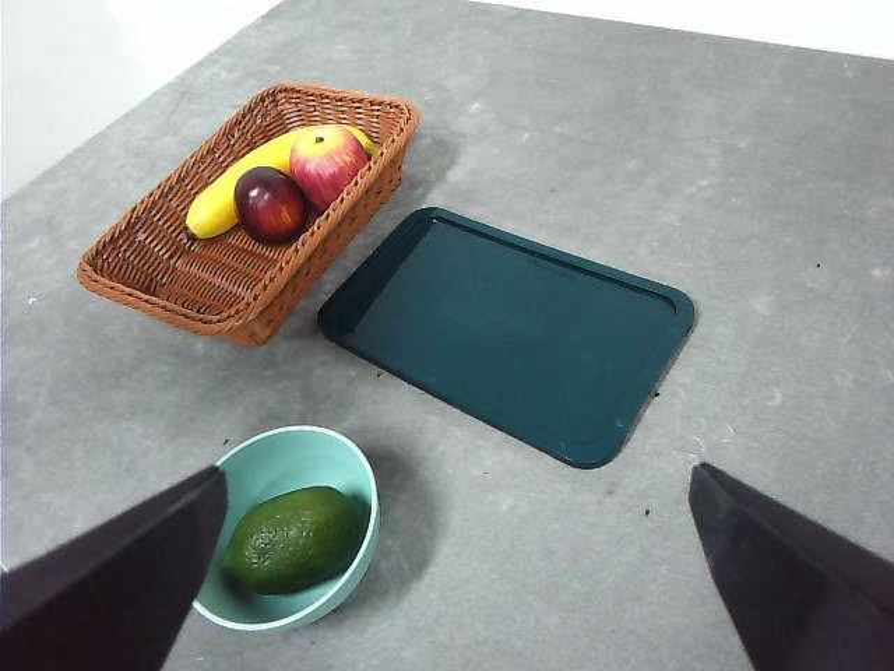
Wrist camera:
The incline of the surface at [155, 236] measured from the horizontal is 68 deg.
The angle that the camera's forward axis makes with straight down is 39 deg.
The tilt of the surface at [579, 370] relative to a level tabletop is 1 deg.
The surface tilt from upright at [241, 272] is 89 deg.
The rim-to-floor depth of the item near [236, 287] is 5.1 centimetres.
